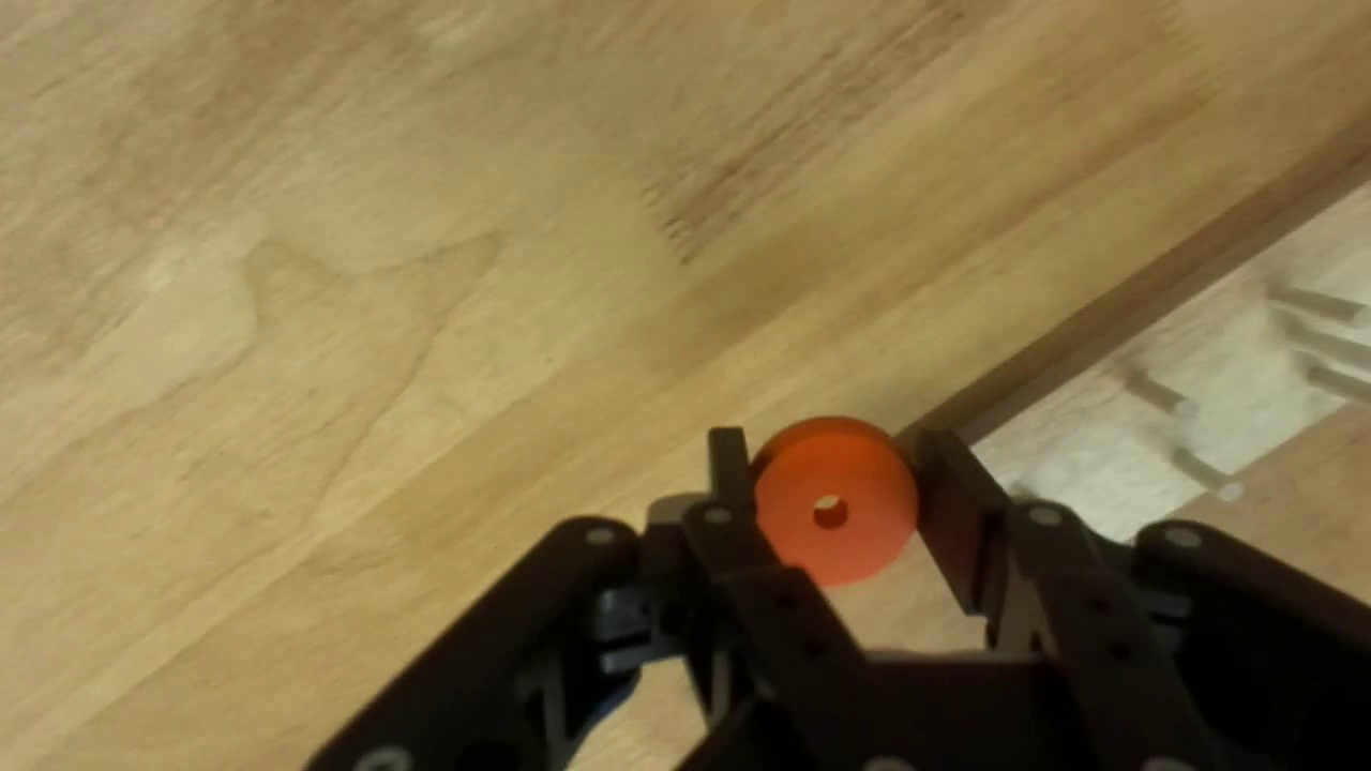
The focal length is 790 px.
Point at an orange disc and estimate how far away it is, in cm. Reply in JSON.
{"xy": [835, 480], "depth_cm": 15.9}
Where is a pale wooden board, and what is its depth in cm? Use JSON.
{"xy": [1087, 442], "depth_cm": 21.9}
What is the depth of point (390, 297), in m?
0.206
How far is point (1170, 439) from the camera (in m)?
0.220
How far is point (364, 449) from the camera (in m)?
0.219
